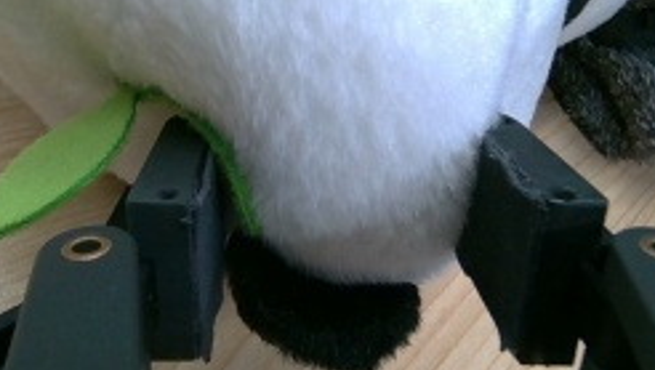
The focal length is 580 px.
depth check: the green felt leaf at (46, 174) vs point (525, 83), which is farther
Point (525, 83)
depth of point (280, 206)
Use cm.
8.5 centimeters
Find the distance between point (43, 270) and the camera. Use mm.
63 millimeters
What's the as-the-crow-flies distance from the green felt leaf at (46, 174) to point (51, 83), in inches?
1.0 inches
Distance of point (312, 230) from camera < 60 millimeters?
No
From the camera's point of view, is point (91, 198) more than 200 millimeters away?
No
